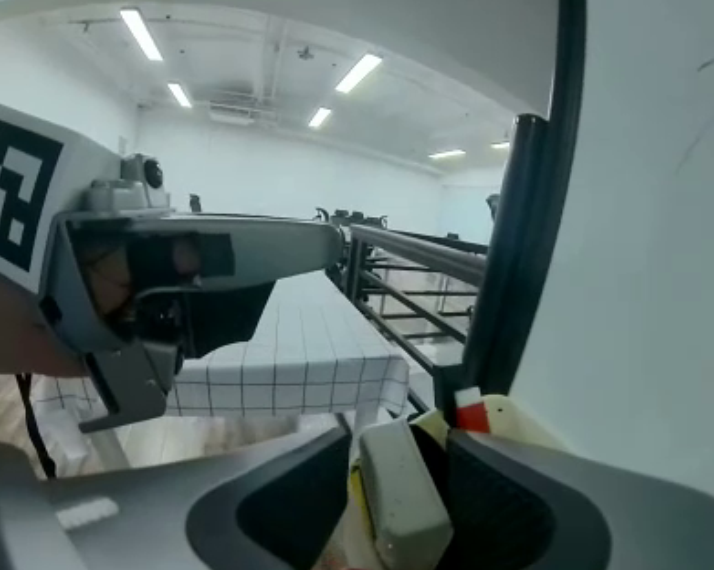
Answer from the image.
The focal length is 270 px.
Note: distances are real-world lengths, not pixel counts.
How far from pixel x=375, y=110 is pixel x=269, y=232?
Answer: 5.69 meters
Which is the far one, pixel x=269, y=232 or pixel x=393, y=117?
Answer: pixel x=393, y=117
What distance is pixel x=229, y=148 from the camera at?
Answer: 5.19 meters
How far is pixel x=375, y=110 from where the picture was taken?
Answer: 4.78 meters
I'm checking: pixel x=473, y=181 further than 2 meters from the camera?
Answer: yes
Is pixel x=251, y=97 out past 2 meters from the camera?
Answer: yes
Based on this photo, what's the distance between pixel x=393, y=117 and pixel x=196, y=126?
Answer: 3.95 meters
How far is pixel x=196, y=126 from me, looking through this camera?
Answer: 4.96 meters
